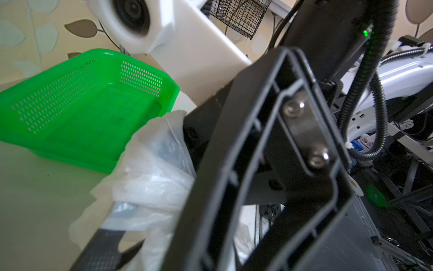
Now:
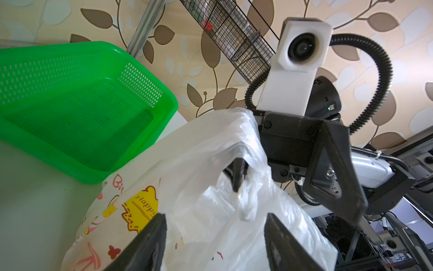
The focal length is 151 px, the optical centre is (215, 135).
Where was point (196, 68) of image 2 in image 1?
hidden
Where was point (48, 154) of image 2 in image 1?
[81, 159]
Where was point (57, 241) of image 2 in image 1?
hidden
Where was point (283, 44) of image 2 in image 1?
moved
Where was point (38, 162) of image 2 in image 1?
[79, 168]
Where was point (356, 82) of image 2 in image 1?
out of view
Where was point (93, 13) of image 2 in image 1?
[76, 26]
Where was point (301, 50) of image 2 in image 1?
moved
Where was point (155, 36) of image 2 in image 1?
hidden
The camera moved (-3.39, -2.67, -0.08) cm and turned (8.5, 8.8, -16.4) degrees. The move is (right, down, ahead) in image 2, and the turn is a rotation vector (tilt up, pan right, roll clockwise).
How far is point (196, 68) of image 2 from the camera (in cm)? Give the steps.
Match in image 1: hidden, so can't triangulate
Depth by eye ≈ 65.2 cm
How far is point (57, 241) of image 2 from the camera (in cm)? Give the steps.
Match in image 1: hidden, so can't triangulate
Depth by eye ≈ 22.7 cm
